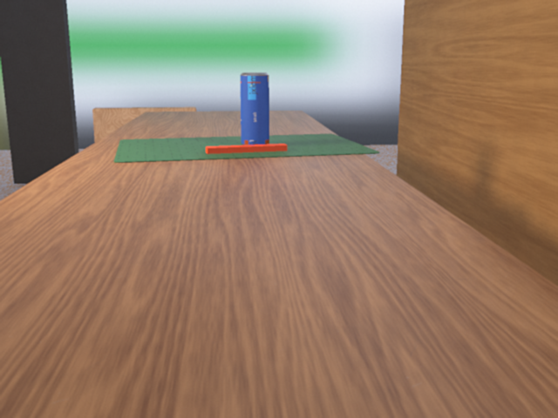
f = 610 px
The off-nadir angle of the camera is 76°.
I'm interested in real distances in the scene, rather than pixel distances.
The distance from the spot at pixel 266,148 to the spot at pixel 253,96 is 4 in.
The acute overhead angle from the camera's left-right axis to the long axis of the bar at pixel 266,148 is 14°.
